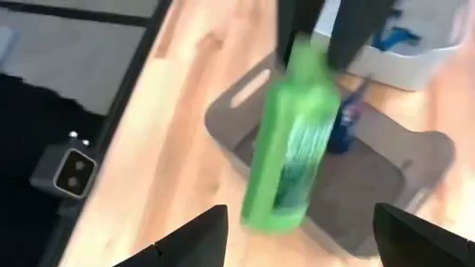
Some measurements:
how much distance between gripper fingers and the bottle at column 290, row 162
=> About 0.041 m
